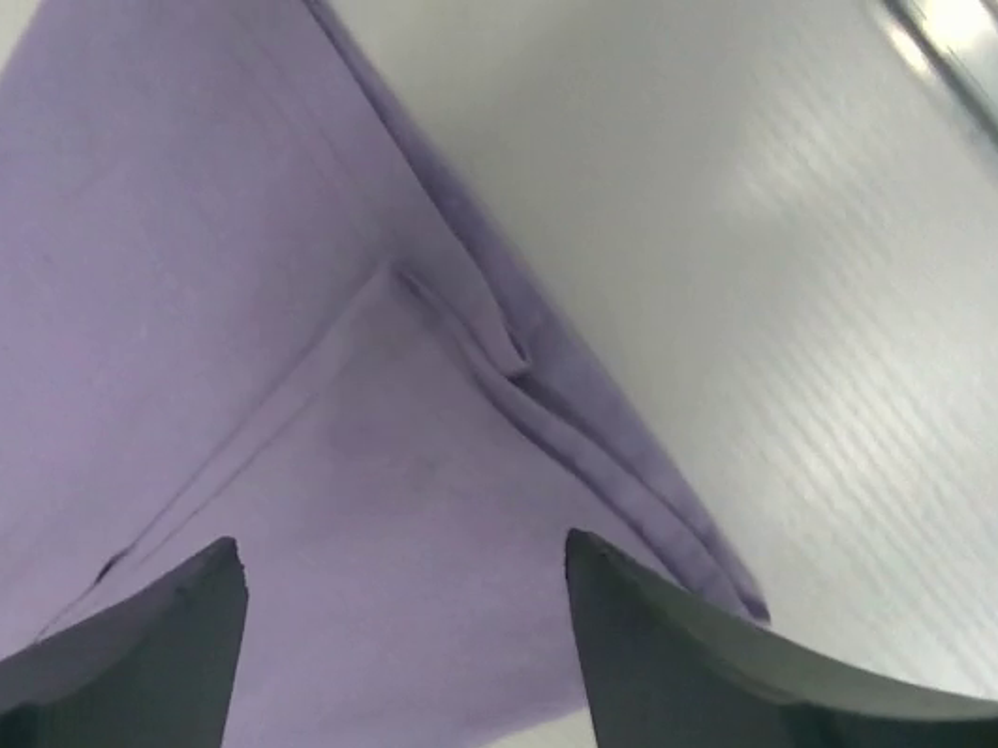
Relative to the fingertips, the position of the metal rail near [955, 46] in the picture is higher.
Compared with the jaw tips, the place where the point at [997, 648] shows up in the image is lower.
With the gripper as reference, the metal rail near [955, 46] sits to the right.
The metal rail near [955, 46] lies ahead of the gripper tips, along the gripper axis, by 0.063 m.
